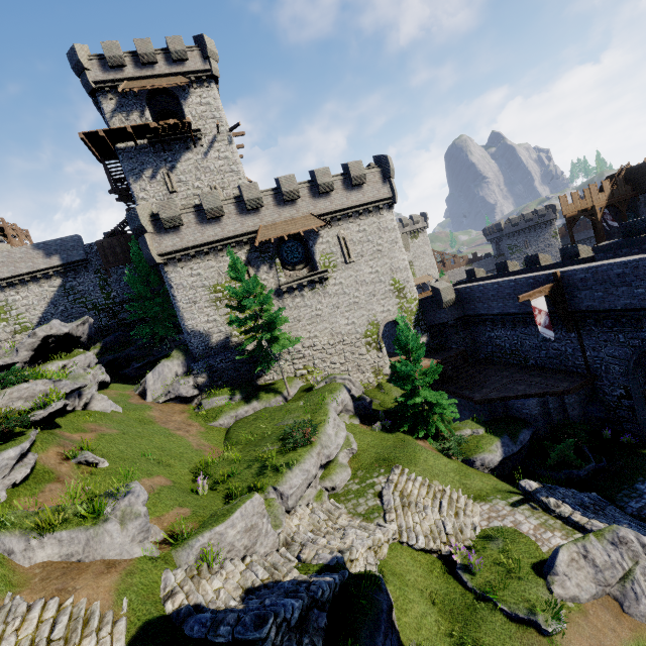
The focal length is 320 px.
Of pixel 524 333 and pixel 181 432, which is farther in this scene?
pixel 524 333

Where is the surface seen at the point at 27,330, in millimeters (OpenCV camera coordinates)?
(-29221, 749, 31969)

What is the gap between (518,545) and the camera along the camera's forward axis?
477 inches

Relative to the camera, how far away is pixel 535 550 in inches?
465

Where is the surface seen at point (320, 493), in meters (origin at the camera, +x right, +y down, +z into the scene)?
(-0.12, 7.94, 15.07)

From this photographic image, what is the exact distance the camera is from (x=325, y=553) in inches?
396

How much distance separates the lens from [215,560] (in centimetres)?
940

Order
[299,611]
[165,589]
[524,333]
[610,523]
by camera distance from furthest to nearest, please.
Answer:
[524,333] → [610,523] → [165,589] → [299,611]

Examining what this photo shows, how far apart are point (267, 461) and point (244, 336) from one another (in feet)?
39.4

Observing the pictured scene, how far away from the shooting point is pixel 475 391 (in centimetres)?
2356

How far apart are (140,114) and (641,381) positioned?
41402 millimetres

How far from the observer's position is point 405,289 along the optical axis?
28906 mm

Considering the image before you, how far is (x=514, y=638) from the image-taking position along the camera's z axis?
9.43m

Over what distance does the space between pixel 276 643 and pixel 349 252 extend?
24541mm

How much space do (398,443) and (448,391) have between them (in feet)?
29.4

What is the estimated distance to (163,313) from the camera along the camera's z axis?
2969 centimetres

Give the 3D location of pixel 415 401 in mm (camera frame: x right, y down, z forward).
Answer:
(5558, 4708, 19438)

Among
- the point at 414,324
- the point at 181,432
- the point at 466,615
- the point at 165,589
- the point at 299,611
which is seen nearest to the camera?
the point at 299,611

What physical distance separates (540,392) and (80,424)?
1016 inches

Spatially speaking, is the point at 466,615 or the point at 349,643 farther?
the point at 466,615

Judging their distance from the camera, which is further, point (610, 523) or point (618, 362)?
point (618, 362)

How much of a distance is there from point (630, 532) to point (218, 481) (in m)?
15.2

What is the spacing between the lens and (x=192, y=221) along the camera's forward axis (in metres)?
23.6
